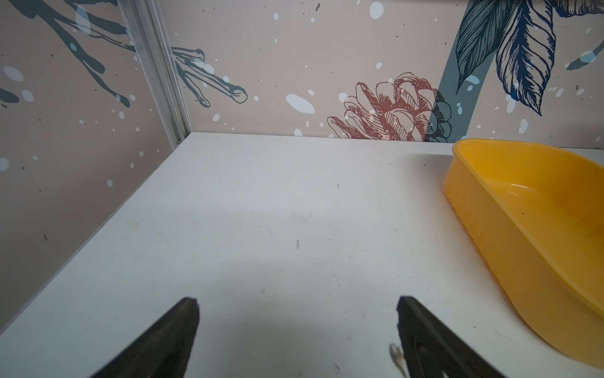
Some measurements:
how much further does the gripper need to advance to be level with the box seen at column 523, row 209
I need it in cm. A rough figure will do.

18 cm in the pointing direction.

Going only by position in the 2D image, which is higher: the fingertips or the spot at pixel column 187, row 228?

The spot at pixel column 187, row 228 is higher in the 2D image.

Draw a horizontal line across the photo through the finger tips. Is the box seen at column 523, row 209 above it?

Yes.

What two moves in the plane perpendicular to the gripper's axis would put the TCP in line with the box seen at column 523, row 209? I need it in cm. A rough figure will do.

Move 31 cm right and 7 cm down.

